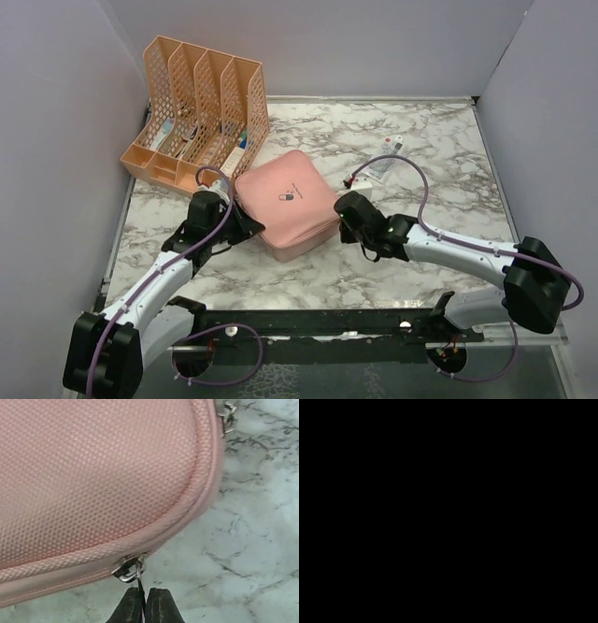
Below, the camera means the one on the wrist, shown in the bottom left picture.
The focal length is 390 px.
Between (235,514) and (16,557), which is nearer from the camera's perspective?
(16,557)

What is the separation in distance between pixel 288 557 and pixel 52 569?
5.34 inches

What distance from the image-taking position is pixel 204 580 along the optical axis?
0.22 meters

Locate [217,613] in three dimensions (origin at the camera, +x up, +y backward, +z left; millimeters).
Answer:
(-58, -216, -38)

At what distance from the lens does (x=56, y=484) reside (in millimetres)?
125

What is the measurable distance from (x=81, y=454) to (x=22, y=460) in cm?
2.0

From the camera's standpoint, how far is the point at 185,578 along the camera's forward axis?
0.717 ft

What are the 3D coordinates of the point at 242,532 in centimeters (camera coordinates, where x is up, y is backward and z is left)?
(-1.2, -21.4, -5.1)

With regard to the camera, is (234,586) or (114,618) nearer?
(114,618)

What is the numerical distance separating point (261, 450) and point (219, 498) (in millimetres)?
35

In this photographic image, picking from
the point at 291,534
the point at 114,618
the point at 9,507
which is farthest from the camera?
the point at 291,534

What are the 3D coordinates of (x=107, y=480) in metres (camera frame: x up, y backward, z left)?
(0.009, -0.122, 0.013)

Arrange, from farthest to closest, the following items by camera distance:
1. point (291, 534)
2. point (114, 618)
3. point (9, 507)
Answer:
point (291, 534)
point (9, 507)
point (114, 618)

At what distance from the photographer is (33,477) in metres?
0.13

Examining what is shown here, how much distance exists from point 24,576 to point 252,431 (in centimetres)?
14.3

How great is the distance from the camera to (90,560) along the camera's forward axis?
0.408ft

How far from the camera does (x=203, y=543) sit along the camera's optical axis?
8.54 inches

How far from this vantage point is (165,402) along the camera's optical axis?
123mm

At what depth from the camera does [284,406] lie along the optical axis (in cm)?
21.0

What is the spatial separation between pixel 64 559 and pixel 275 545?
12.8cm

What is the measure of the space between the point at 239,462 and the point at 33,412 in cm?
12.1

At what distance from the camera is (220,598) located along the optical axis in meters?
0.21

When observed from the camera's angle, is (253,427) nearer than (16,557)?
No
